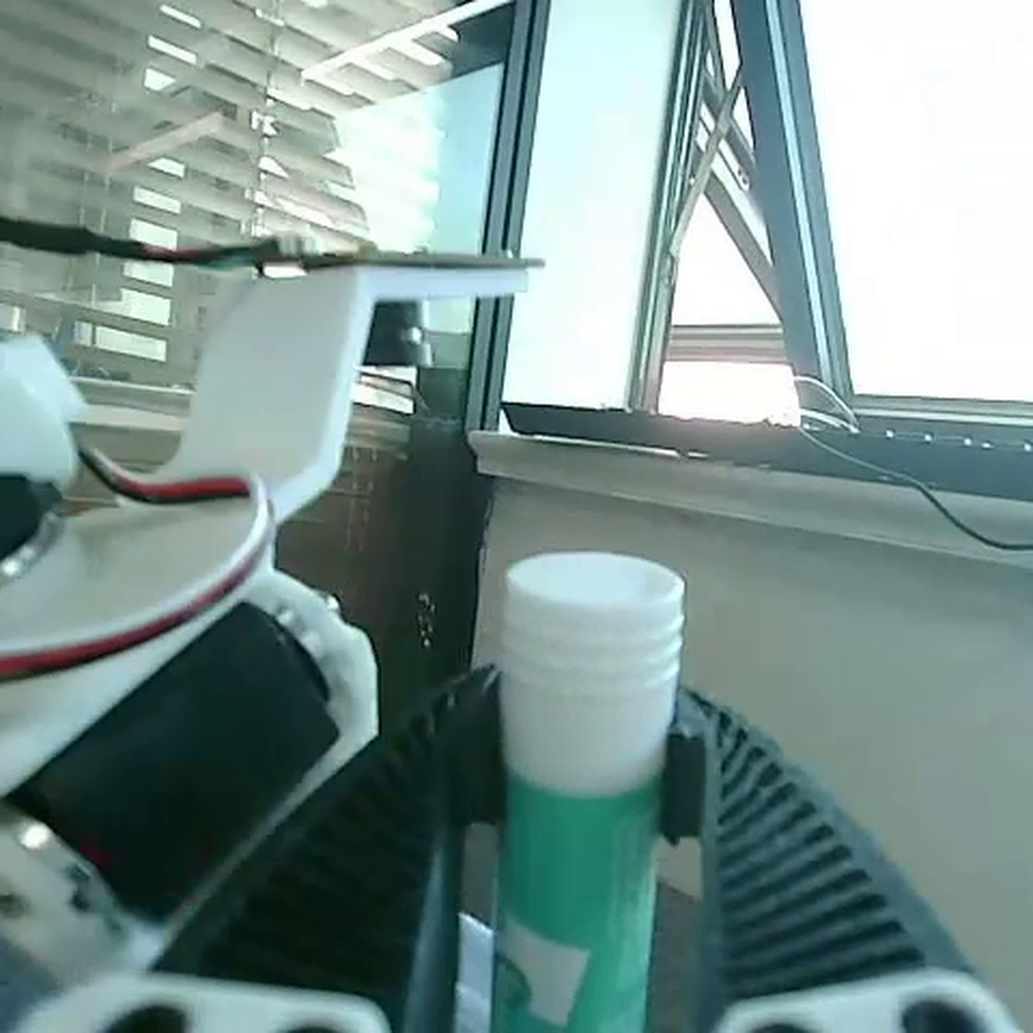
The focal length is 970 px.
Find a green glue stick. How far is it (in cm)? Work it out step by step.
Position in the image: (595, 618)
Opposite edges: (508, 791), (657, 796)
Span in pixels = sqrt((657 - 508)**2 + (796 - 791)**2) = 149 px
True span ~ 1.7 cm
Depth = focal length * true span / span in pixels = 970 * 1.7 / 149 = 11.1 cm
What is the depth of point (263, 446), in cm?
13.1
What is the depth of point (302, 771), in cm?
12.1
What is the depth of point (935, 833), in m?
0.475
